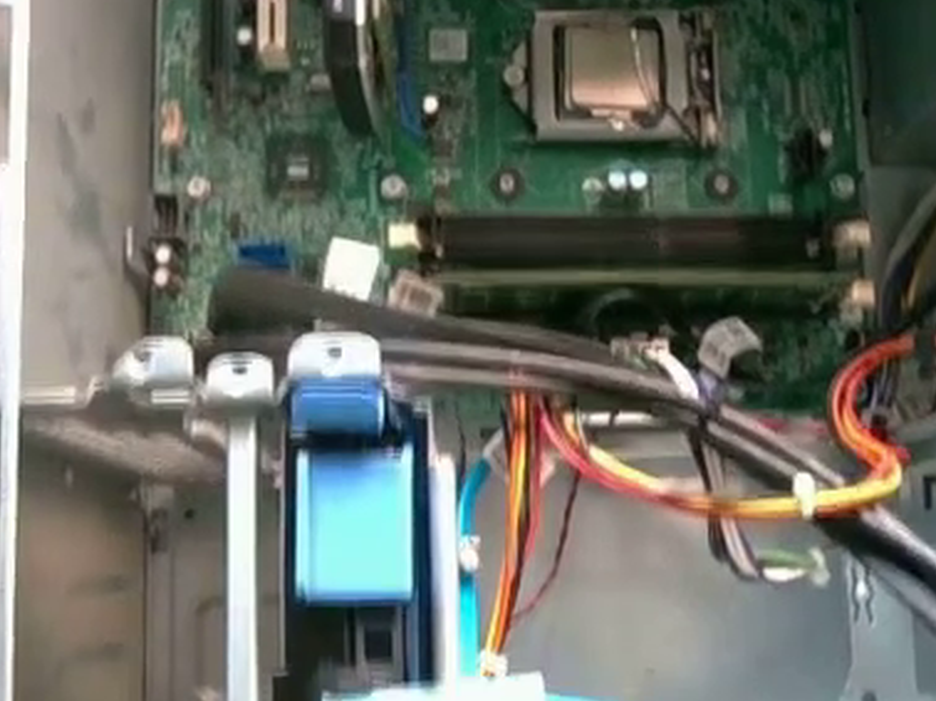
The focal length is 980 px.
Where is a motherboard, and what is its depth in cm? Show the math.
Location: (553, 100)
Opposite edges: (156, 110), (854, 129)
Size in the image = √((854 − 156)² + (129 − 110)²) = 698 px
Physical size ≈ 24.9 cm
Depth = focal length × physical size / size in the image = 980 × 24.9 / 698 = 35.0 cm
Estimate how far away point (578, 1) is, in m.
0.352
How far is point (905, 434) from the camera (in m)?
0.309
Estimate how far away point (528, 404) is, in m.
0.280
